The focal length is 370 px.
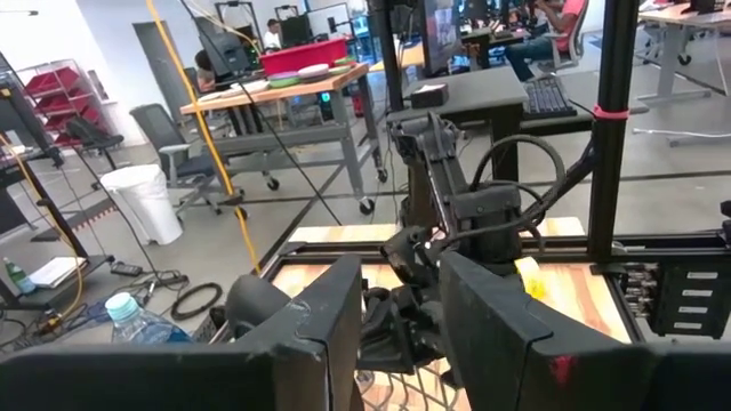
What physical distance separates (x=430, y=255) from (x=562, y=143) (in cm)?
342.2

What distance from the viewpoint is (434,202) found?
1.564ft

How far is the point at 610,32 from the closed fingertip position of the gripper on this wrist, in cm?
64.2

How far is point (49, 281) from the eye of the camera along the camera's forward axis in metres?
2.450

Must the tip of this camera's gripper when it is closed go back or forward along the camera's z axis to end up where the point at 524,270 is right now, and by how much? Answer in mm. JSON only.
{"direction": "forward", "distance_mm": 240}

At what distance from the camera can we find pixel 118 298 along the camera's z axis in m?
0.466

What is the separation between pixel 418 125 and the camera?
0.556 m

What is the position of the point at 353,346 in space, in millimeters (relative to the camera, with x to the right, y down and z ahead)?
(-4, 34, 91)

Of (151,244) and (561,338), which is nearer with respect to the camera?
(561,338)

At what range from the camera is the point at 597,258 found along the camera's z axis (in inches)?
29.60

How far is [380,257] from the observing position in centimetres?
88.8

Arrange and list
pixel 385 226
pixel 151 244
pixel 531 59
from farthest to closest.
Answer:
pixel 531 59 > pixel 151 244 > pixel 385 226

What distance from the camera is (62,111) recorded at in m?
5.009

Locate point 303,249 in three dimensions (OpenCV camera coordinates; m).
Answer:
(-0.176, 0.108, 1.002)

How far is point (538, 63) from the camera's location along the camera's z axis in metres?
4.045

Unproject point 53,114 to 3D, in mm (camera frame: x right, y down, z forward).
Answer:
(-4282, -1285, 4969)

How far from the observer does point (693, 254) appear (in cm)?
70.5

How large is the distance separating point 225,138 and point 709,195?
3.293 metres

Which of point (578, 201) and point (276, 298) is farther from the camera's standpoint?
point (578, 201)

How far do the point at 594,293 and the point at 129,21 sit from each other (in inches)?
261.42

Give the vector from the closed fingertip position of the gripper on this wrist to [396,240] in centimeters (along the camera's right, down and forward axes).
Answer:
(1.6, 0.9, 23.1)

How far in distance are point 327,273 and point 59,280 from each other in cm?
319.8

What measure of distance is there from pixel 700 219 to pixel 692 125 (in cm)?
166.7

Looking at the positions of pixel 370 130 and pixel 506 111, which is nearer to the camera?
pixel 506 111

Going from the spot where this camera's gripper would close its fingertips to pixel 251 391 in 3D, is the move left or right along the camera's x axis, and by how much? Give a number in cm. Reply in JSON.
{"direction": "left", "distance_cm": 2.1}

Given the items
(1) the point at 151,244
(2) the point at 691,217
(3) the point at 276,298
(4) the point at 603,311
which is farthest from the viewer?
(1) the point at 151,244

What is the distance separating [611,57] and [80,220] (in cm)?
430.1
